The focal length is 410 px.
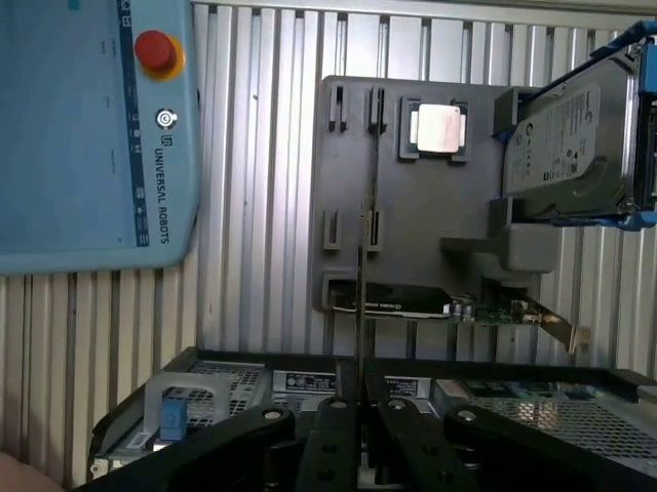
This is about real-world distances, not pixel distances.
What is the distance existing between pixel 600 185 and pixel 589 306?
19.1cm

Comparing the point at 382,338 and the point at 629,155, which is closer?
the point at 629,155

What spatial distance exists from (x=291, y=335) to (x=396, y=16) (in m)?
0.316

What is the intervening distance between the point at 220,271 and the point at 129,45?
0.204 metres

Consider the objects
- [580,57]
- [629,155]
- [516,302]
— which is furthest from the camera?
[580,57]

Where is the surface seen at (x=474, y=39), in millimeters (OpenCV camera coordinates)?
(139, -201, 379)

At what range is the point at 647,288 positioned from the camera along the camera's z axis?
0.393 metres

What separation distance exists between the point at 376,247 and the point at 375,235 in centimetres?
1.1

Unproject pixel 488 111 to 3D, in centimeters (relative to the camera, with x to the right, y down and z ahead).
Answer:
(14.9, -13.0, 37.2)

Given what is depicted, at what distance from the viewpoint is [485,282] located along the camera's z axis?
372 mm

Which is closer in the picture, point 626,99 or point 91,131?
point 626,99

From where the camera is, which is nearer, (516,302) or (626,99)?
(626,99)

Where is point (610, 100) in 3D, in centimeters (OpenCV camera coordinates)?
(17.2, -9.1, 24.3)

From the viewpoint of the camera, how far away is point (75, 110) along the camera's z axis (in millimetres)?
335

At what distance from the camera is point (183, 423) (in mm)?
219

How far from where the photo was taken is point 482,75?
0.380m

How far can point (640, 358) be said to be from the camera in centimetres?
39.2

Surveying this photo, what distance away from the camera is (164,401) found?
0.218 metres

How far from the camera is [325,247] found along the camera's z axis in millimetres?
350

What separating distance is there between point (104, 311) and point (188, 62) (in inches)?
9.26

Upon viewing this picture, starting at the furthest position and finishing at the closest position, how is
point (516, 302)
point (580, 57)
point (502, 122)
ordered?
point (580, 57)
point (502, 122)
point (516, 302)

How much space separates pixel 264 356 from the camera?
0.371 m

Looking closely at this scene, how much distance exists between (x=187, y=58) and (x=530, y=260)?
0.991 feet
